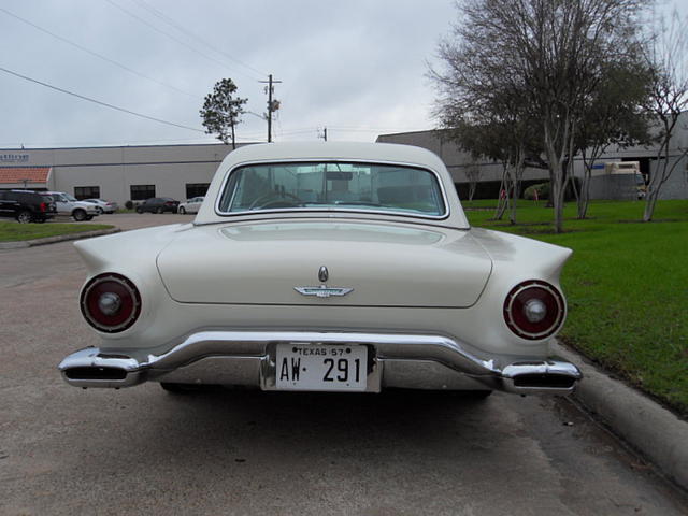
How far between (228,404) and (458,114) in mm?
16891

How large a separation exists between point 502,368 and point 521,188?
49328 mm

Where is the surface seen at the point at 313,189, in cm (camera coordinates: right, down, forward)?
(-20, -44, 412)

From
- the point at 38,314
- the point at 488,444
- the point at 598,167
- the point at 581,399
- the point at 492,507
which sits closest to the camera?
the point at 492,507

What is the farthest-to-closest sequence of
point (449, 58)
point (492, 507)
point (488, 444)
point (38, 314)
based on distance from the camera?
point (449, 58)
point (38, 314)
point (488, 444)
point (492, 507)

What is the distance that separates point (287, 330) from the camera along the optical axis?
107 inches

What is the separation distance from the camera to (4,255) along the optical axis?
14.1 meters

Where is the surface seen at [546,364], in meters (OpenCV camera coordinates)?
(0.87, 0.46, 2.73)

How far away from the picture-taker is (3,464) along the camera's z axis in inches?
119

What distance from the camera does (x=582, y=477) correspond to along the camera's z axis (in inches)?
117

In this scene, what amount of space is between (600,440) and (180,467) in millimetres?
2198

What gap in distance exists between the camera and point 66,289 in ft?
28.2

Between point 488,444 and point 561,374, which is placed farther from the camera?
point 488,444

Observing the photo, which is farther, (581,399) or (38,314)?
(38,314)

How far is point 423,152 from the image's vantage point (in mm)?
4578

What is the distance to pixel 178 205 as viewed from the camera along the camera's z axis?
145ft

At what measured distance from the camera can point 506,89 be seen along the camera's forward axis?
15867mm

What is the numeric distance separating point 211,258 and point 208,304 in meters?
0.20

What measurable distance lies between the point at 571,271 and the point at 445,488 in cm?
622

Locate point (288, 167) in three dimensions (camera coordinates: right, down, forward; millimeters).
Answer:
(-367, -602, 4211)

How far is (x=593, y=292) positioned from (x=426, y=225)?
368cm

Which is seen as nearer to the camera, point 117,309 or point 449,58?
point 117,309

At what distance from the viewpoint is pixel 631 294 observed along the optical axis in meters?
6.46
